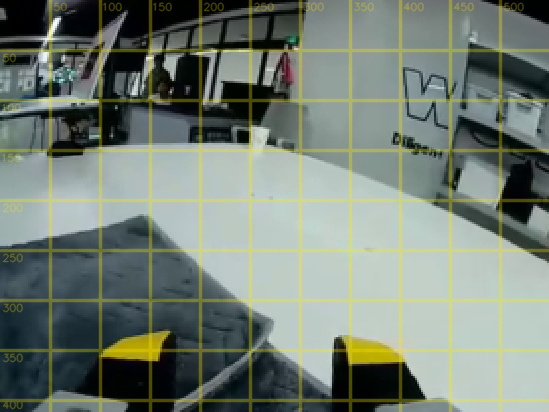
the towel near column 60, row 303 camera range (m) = 0.16
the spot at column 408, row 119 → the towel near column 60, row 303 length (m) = 2.74
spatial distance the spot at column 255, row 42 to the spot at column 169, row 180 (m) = 4.12
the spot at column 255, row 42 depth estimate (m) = 3.79
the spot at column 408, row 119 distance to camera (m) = 2.33
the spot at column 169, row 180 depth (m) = 0.50
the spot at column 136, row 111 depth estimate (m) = 2.65
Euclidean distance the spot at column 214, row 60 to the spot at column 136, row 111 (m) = 2.30
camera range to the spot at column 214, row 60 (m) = 4.31
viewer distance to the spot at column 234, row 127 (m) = 2.56
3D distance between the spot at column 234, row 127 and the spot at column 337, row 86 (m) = 1.09
